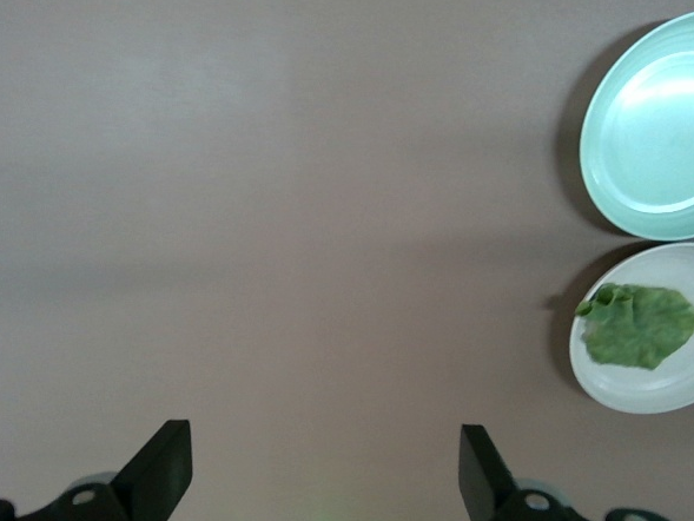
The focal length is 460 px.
Input: Find the empty mint-green plate and give the pixel. (Use 'unknown' if it's out of view.)
Output: (663, 127)
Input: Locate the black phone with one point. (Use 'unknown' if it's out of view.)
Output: unknown
Input: Give a pixel on a leaf, and its distance along the optical axis in mm. (Use 'unknown' if it's out of view.)
Output: (636, 325), 469 mm
